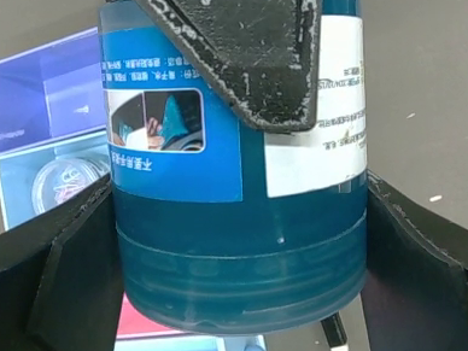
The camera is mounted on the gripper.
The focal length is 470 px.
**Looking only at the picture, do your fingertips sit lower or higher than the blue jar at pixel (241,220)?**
higher

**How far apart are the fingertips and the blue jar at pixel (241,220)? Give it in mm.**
~54 mm

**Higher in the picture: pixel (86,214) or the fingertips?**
the fingertips

